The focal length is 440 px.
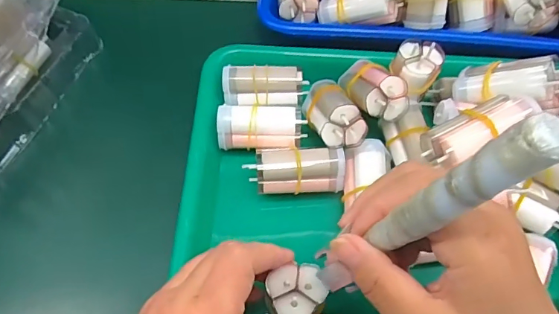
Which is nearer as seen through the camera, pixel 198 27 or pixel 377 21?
pixel 377 21

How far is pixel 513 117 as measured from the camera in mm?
259

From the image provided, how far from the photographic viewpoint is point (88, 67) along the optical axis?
40.1 centimetres

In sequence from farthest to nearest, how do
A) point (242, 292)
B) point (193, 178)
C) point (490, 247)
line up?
point (193, 178), point (242, 292), point (490, 247)

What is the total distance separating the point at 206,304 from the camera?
215 millimetres

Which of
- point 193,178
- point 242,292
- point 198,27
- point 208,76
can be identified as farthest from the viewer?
point 198,27

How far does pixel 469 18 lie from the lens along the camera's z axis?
0.377 metres

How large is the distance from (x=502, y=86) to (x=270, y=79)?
0.172 m

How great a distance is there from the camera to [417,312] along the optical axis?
193 mm

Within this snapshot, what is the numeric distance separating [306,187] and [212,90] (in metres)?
0.113

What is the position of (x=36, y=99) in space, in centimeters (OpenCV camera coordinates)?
(-20.6, -4.9, 37.8)

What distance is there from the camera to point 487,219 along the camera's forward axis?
0.189m

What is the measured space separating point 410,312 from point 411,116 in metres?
0.187

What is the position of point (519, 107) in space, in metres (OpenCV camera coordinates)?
(0.143, -0.029, 0.258)

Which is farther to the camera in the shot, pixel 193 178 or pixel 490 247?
pixel 193 178

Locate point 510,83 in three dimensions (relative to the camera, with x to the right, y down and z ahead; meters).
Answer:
(0.159, -0.050, 0.297)

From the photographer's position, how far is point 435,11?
366 mm

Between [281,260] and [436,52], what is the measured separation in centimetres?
19.6

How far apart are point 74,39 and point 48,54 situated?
0.027m

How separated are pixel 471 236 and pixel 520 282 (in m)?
0.030

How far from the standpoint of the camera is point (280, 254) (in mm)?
247

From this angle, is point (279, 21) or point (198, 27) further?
point (198, 27)

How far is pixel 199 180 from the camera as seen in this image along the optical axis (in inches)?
12.91
